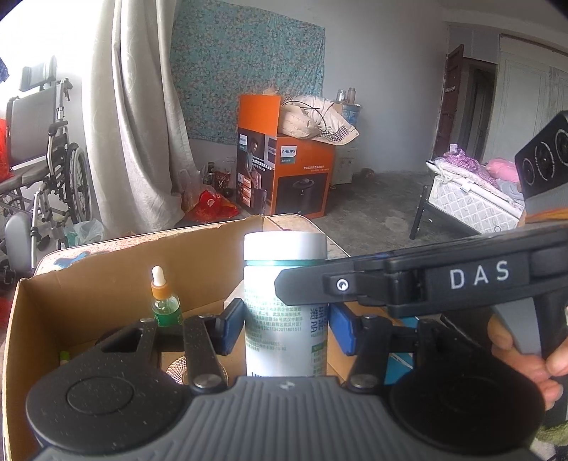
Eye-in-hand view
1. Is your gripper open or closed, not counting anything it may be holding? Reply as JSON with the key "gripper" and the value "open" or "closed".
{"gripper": "closed"}
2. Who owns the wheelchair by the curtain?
I can't tell who owns the wheelchair from this photo.
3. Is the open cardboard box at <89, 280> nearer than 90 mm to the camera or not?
no
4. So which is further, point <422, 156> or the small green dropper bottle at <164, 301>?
point <422, 156>
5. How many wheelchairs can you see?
There is one wheelchair.
